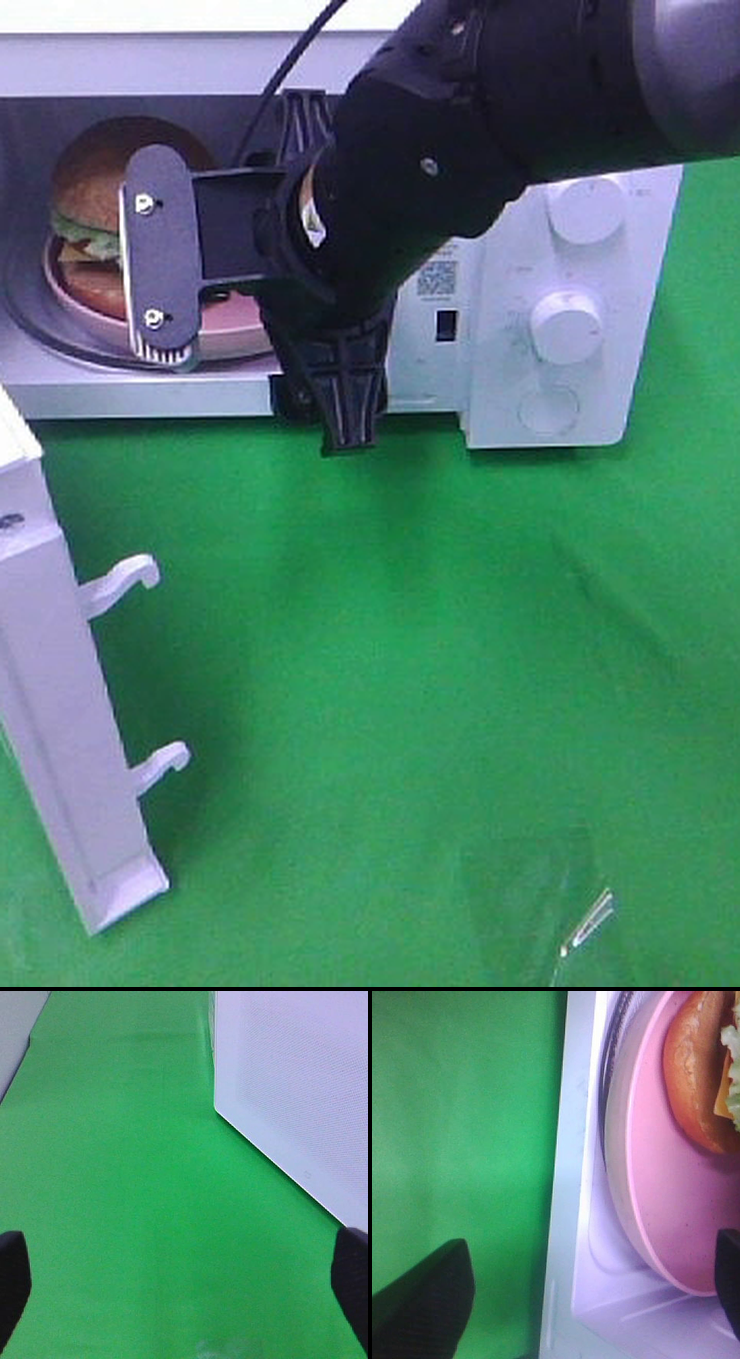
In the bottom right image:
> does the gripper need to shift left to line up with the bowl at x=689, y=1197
no
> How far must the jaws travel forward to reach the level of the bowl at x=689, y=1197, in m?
Something like 0.134 m.
